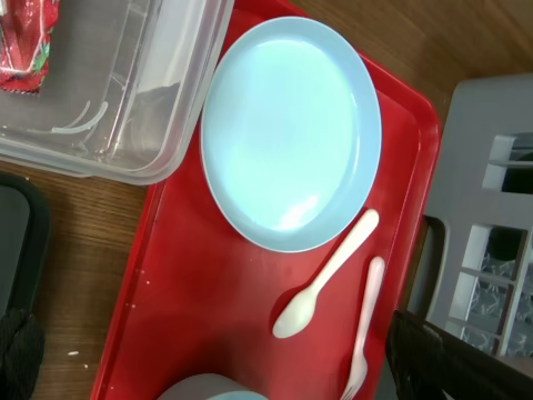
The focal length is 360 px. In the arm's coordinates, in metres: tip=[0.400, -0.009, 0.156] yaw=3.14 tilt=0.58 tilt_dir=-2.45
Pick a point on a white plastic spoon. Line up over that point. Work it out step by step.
White plastic spoon: at (325, 277)
Spot straight below the gripper: (100, 228)
Offset right in the picture ≈ 0.201 m
Offset up in the picture ≈ -0.060 m
Picture right, in the arm's axes = (cos(yaw), sin(yaw)) = (cos(3.14), sin(3.14)) = (-1.000, 0.002)
Picture up, in the arm's axes = (-sin(yaw), cos(yaw)) = (-0.002, -1.000)
Move = offset right · picture right + offset up · picture up = 0.201 · (-1.000, 0.002) + (-0.060) · (-0.002, -1.000) = (-0.201, 0.060) m
Goal = tip + move = (0.400, -0.009) + (-0.201, 0.060) = (0.199, 0.051) m
Length of the move = √((-0.201)² + 0.060²) = 0.210 m
Already lined up (within 0.02 m)? 0.210 ≥ 0.02, so no
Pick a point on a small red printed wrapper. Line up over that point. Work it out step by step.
Small red printed wrapper: at (26, 50)
Spot straight below the gripper: (100, 228)
Offset right in the picture ≈ -0.041 m
Offset up in the picture ≈ 0.105 m
Picture right, in the arm's axes = (cos(yaw), sin(yaw)) = (cos(3.14), sin(3.14)) = (-1.000, 0.002)
Picture up, in the arm's axes = (-sin(yaw), cos(yaw)) = (-0.002, -1.000)
Move = offset right · picture right + offset up · picture up = -0.041 · (-1.000, 0.002) + 0.105 · (-0.002, -1.000) = (0.041, -0.105) m
Goal = tip + move = (0.400, -0.009) + (0.041, -0.105) = (0.441, -0.114) m
Length of the move = √(0.041² + (-0.105)²) = 0.113 m
Already lined up (within 0.02 m)? 0.113 ≥ 0.02, so no
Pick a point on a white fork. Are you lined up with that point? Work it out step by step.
White fork: at (364, 322)
Spot straight below the gripper: (100, 228)
Offset right in the picture ≈ 0.261 m
Offset up in the picture ≈ -0.118 m
Picture right, in the arm's axes = (cos(yaw), sin(yaw)) = (cos(3.14), sin(3.14)) = (-1.000, 0.002)
Picture up, in the arm's axes = (-sin(yaw), cos(yaw)) = (-0.002, -1.000)
Move = offset right · picture right + offset up · picture up = 0.261 · (-1.000, 0.002) + (-0.118) · (-0.002, -1.000) = (-0.261, 0.119) m
Goal = tip + move = (0.400, -0.009) + (-0.261, 0.119) = (0.139, 0.110) m
Length of the move = √((-0.261)² + 0.119²) = 0.287 m
Lined up (within 0.02 m)? 0.287 ≥ 0.02, so no
